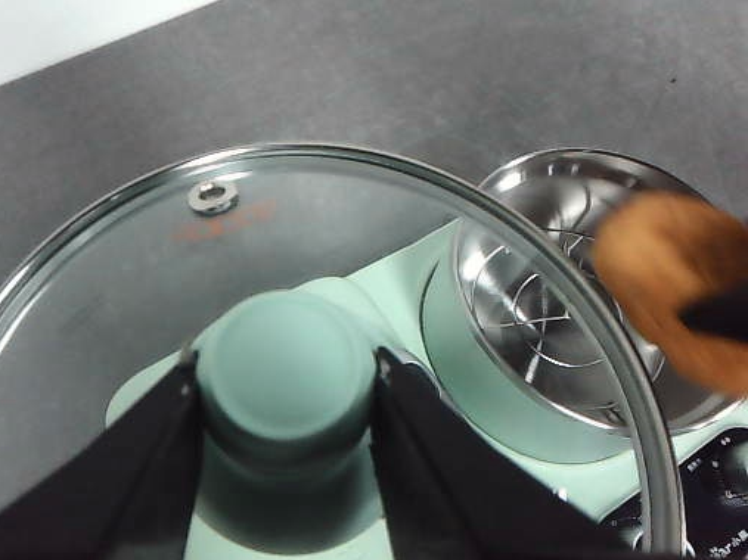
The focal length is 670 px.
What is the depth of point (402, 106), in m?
0.568
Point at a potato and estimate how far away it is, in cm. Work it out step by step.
Position in the image: (674, 277)
Endpoints: (669, 192), (669, 360)
Size in pixels = 360 - 192 = 168 px
Actual size ≈ 7.9 cm
Depth = focal length × actual size / size in pixels = 670 × 7.9 / 168 = 31.5 cm
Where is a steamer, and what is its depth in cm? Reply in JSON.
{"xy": [542, 316], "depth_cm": 37.0}
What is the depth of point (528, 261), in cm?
17.4
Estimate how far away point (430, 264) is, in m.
0.435
